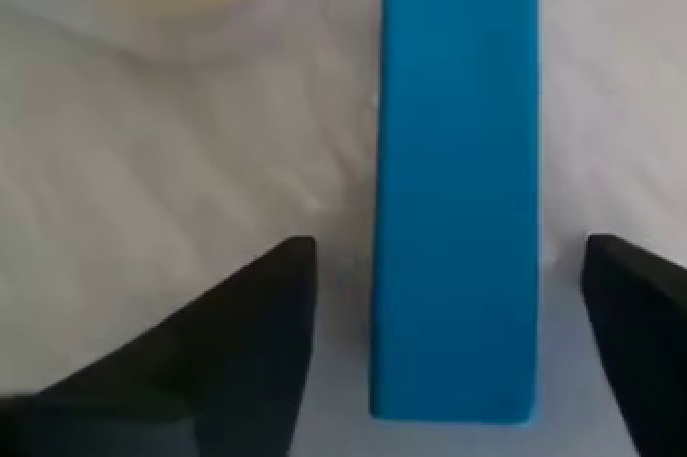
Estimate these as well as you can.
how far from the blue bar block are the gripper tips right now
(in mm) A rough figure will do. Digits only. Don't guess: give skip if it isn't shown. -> 25
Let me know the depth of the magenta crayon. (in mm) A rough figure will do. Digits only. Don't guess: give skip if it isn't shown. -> skip
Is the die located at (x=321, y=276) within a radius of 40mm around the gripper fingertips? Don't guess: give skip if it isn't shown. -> skip
